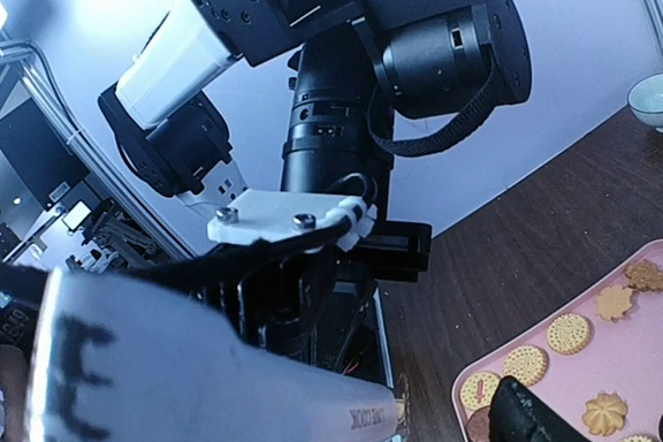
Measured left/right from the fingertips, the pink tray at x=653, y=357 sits 11.1 in right.
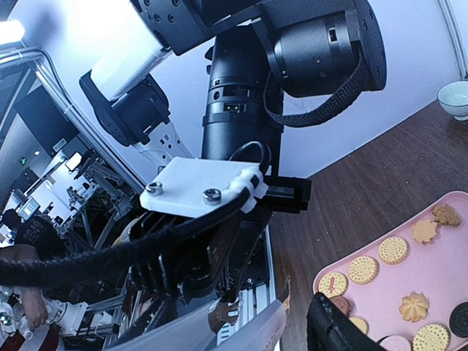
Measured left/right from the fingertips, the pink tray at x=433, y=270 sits 10.9 in right.
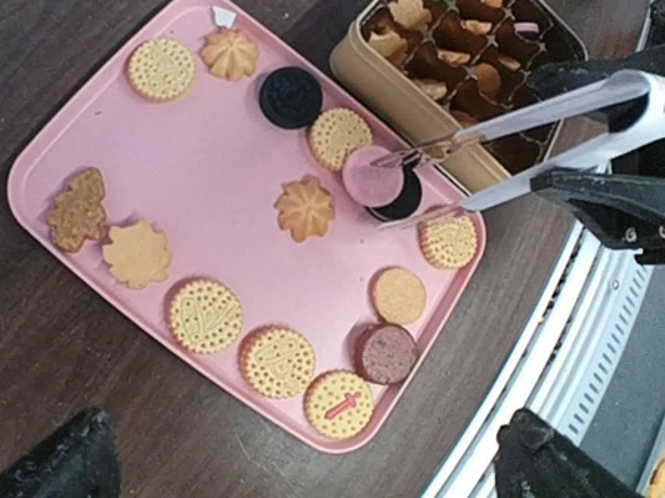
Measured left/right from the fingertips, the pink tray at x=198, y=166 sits 3.0 in left.
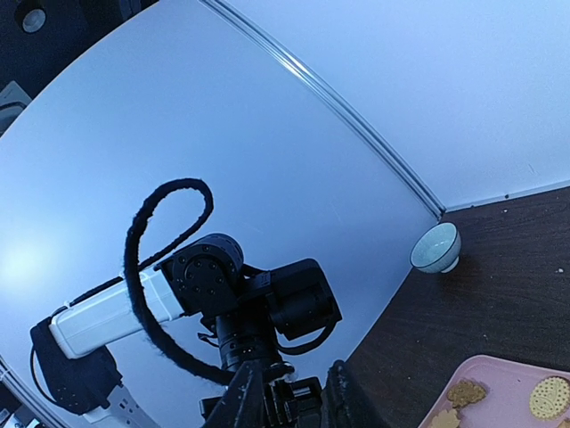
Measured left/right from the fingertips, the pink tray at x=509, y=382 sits 10.1 in right.
